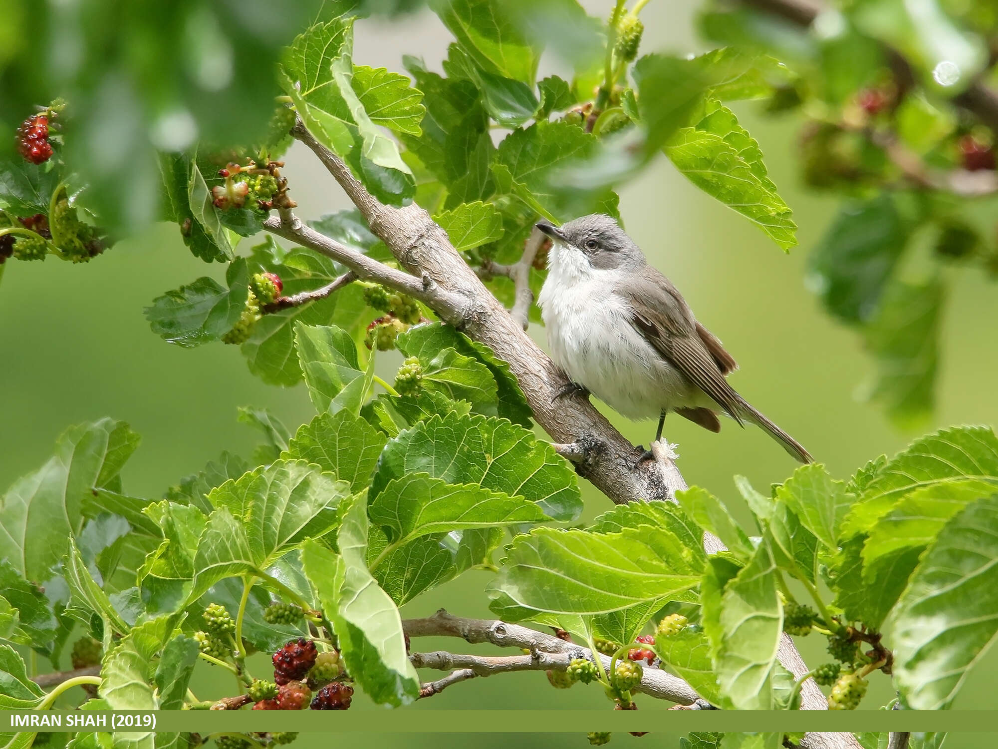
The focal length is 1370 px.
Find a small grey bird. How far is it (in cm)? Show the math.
Position in the image: (634, 333)
Edges: (537, 225), (808, 461)
Size in the image = √((808 - 537)² + (461 - 225)²) = 359 px
Actual size ≈ 12.3 cm
Distance from the camera = focal length · actual size / size in the image = 1370 · 12.3 / 359 = 46.9 cm
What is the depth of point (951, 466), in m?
0.28
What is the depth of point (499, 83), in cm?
37.2
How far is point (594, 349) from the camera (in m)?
0.45
